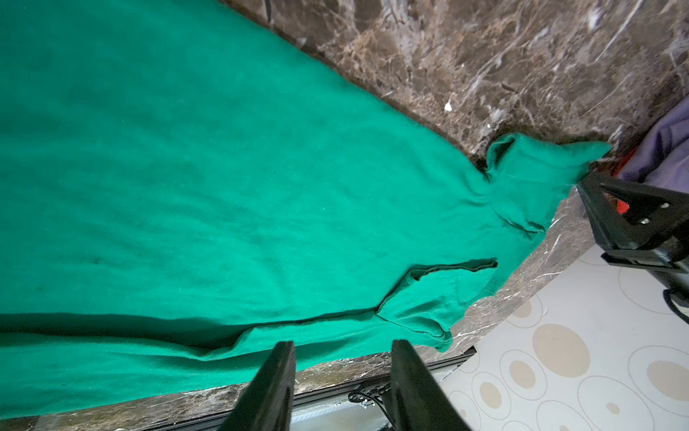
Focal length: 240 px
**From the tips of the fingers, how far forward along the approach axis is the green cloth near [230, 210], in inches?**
3.2in.

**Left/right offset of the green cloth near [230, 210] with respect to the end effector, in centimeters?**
Left 7.3cm.

